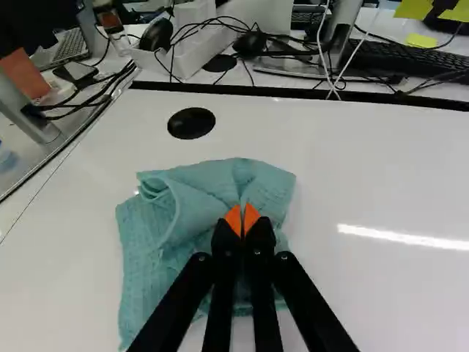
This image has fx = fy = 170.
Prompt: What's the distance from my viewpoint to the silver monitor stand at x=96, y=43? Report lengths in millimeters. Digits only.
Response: 613

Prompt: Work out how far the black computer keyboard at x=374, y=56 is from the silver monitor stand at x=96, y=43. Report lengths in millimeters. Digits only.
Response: 881

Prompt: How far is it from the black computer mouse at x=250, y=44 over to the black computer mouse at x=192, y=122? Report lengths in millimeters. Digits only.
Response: 268

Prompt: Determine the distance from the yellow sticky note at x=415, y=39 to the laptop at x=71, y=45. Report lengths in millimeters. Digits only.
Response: 1159

